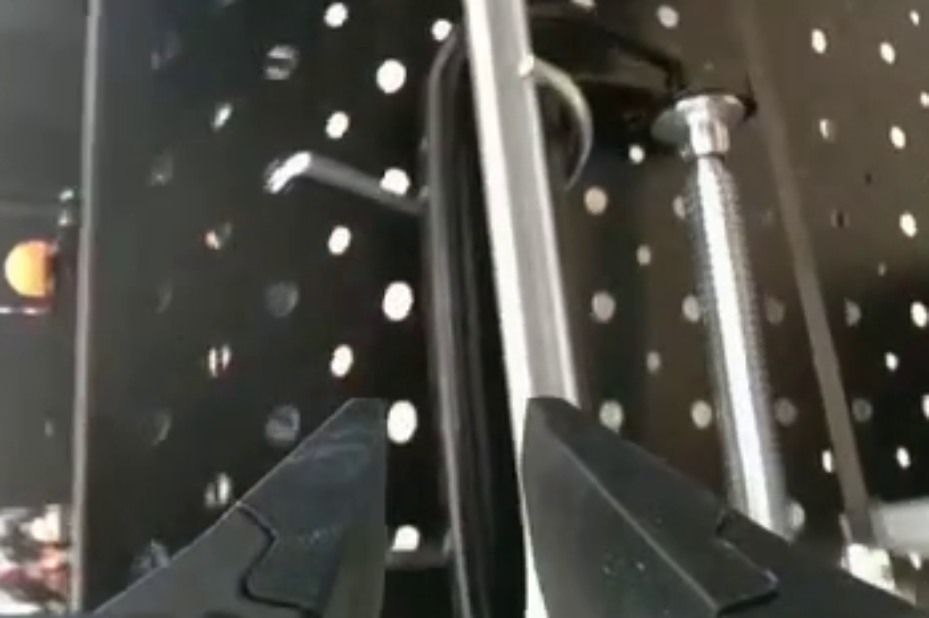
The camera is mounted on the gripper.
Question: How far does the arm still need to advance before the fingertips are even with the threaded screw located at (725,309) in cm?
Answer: Roughly 7.6 cm.

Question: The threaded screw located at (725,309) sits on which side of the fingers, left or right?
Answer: Right.

